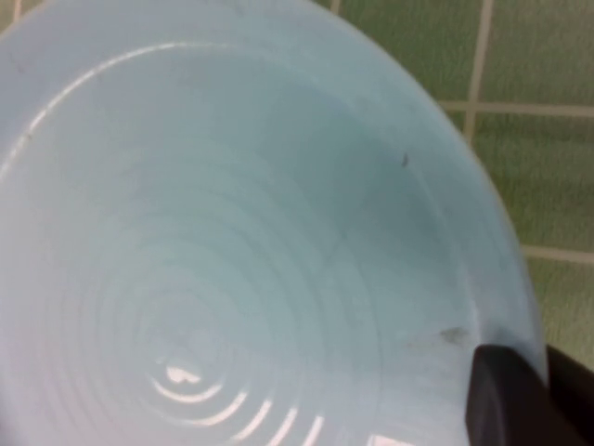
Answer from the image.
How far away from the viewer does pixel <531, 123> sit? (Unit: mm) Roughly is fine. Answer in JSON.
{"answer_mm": 176}
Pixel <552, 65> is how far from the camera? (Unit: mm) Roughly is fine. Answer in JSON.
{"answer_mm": 175}
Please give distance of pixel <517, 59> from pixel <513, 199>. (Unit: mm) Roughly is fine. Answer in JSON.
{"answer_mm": 44}
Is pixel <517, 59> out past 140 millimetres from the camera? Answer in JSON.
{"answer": true}
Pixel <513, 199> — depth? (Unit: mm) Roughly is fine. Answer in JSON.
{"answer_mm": 177}
